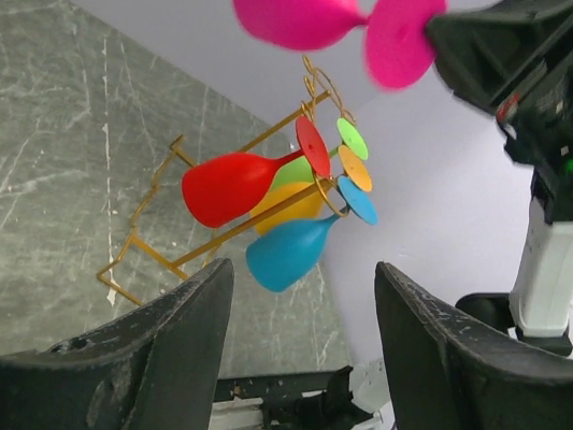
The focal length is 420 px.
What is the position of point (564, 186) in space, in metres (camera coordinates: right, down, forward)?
(0.257, -0.026, 0.373)

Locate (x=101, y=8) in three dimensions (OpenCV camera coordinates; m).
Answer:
(-0.366, -0.411, 0.842)

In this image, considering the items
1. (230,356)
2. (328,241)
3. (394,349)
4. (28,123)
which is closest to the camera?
(394,349)

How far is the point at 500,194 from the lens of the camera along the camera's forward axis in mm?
913

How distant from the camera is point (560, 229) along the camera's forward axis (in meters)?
0.406

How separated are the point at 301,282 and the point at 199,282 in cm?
88.1

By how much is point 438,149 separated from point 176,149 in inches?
24.77

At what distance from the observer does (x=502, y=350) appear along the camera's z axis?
71 millimetres

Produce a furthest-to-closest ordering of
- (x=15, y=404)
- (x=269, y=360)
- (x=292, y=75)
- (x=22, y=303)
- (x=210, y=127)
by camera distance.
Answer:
1. (x=292, y=75)
2. (x=210, y=127)
3. (x=269, y=360)
4. (x=22, y=303)
5. (x=15, y=404)

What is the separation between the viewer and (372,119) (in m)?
1.189

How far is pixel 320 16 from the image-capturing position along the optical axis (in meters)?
0.311

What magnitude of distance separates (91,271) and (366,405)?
0.446 meters

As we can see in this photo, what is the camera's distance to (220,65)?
1020 mm

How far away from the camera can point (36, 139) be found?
61.4 centimetres

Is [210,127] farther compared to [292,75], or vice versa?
[292,75]

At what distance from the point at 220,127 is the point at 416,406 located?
98.5 cm

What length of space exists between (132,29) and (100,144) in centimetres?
33.6

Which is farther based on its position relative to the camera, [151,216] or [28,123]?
[151,216]

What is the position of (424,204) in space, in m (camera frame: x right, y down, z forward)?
(0.339, -0.025, 1.020)

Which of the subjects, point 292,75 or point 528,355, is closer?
point 528,355

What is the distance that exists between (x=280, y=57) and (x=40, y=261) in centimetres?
72.6

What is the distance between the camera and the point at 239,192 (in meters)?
0.501

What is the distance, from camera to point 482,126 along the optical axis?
98.0cm
